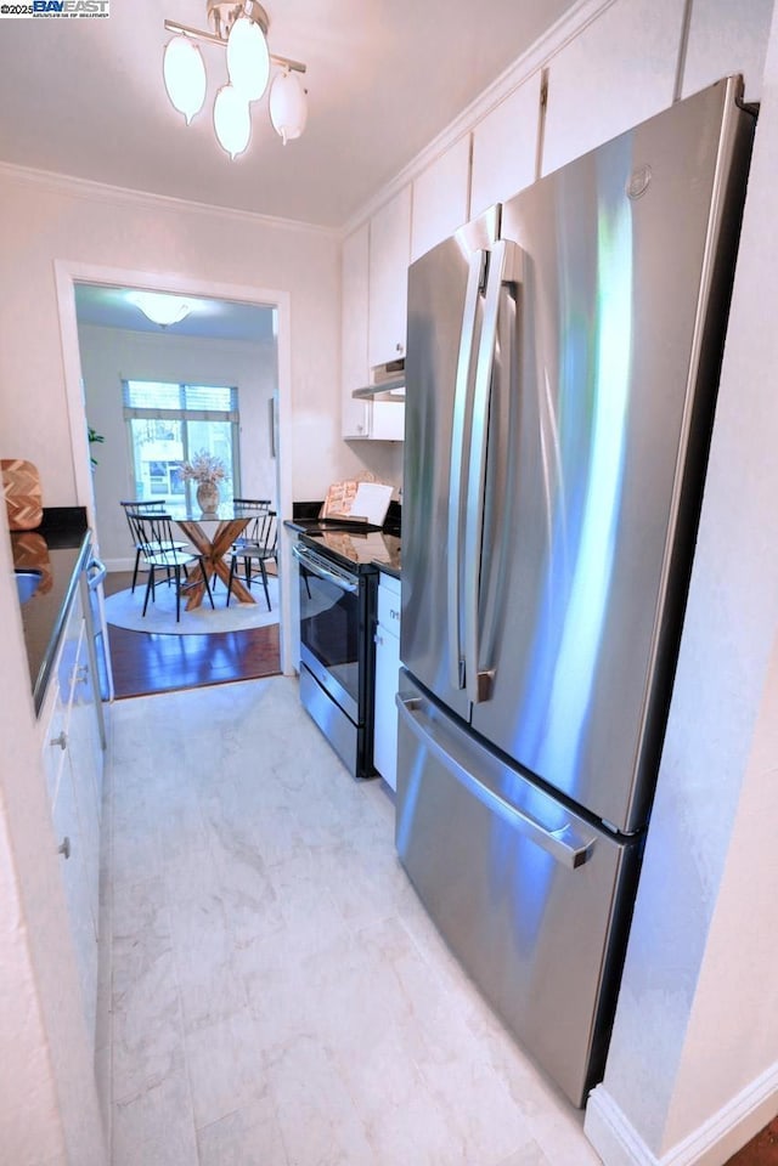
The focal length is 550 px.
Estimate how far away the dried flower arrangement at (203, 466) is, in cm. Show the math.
Edge pixels: (181, 468), (225, 468)
Real span ≈ 35.8 cm
Apparent span = 225 - 181 = 44 px
Distance = focal length · real span / apparent span = 550 · 35.8 / 44 = 447.5 cm
